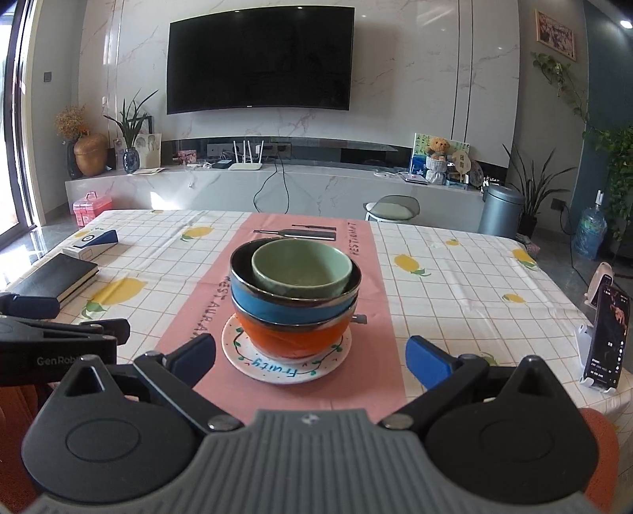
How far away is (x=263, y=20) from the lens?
1286mm

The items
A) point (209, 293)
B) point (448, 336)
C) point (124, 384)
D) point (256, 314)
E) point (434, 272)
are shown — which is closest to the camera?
point (124, 384)

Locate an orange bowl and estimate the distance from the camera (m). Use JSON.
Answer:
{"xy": [295, 340], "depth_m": 0.249}

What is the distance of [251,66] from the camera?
144.7cm

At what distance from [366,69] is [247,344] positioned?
177.1 cm

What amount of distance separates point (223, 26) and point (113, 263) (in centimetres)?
169.5

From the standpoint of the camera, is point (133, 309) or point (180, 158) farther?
point (180, 158)

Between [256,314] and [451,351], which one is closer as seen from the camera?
[256,314]

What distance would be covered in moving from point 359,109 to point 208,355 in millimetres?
1826

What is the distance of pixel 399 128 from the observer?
5.387 feet

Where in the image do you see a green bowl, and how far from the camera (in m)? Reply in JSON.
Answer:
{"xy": [301, 269], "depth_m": 0.313}

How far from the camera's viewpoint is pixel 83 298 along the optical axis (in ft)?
1.223

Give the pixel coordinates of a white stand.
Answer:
[585, 343]

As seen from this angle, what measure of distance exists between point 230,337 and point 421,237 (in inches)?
19.47

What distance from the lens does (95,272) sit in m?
0.415

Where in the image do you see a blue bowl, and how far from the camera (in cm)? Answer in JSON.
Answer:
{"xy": [277, 307], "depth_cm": 23.3}

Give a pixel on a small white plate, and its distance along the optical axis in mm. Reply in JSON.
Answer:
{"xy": [253, 362], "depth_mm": 291}

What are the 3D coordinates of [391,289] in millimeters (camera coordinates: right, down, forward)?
(124, 36, 450)

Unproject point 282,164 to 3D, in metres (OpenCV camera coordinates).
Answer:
(-0.178, -0.622, 1.730)

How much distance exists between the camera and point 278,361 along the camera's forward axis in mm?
296

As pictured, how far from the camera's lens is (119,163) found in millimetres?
1819

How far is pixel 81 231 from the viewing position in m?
0.594
